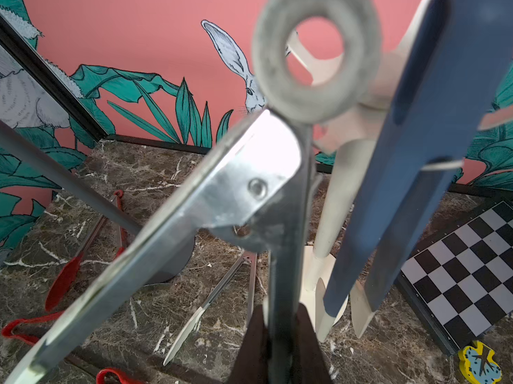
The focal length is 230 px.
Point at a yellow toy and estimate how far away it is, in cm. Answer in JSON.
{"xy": [478, 367], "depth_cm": 34.1}
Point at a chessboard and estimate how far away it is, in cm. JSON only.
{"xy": [474, 270], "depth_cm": 39.6}
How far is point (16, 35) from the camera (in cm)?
50.0
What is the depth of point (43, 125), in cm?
59.1
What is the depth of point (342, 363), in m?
0.370
